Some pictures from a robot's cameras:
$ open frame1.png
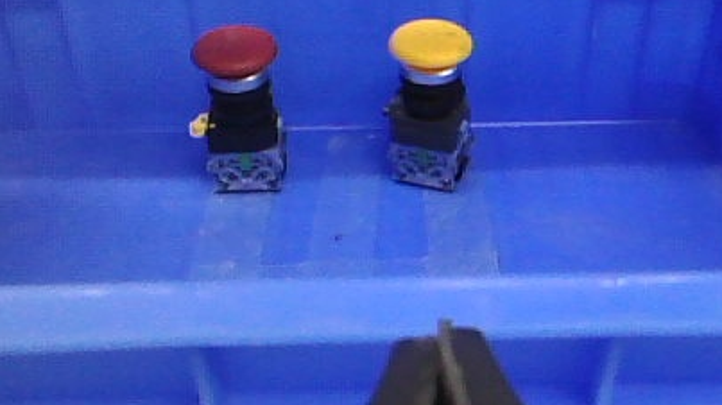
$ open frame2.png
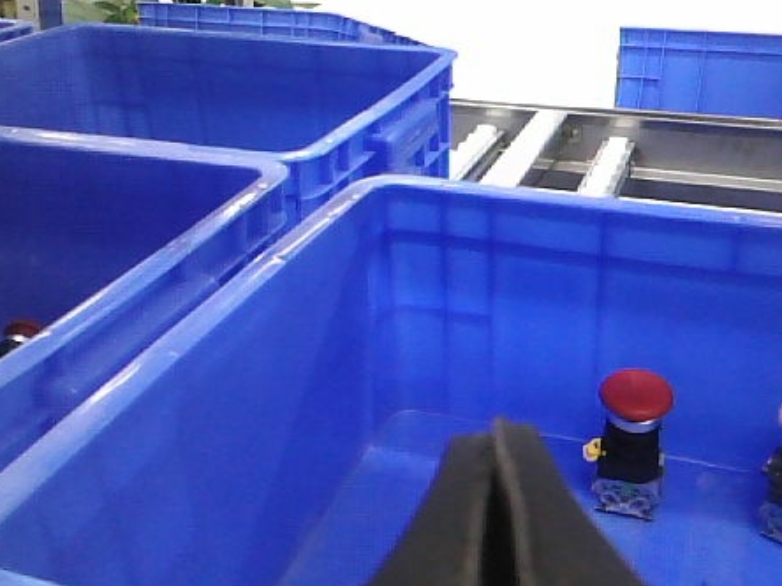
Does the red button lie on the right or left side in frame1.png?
left

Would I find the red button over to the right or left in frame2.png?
right

